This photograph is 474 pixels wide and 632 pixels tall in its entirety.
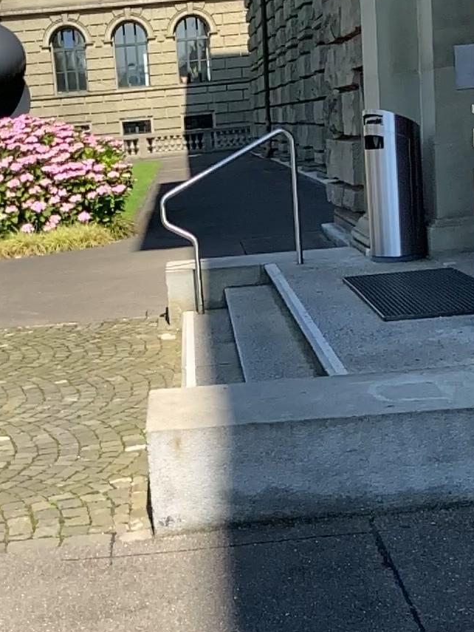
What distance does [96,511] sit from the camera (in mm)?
4867

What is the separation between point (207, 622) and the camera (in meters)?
3.59

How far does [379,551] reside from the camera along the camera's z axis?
13.2ft

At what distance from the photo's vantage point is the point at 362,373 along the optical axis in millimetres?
4869

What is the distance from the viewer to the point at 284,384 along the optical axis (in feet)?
15.2

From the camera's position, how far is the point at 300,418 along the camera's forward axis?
172 inches
